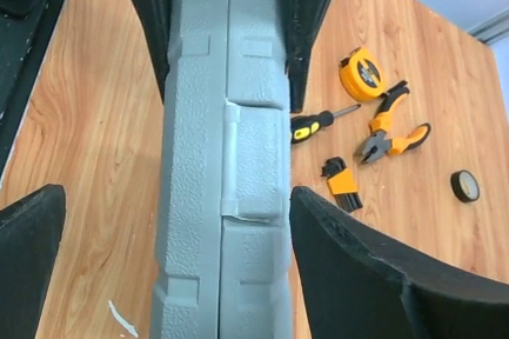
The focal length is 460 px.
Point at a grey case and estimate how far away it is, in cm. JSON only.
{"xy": [220, 334], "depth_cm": 14.2}
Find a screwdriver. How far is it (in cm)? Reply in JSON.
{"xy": [307, 125], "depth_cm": 46.4}
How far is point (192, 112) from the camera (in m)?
0.17
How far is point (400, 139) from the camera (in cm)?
54.7
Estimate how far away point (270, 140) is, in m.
0.16
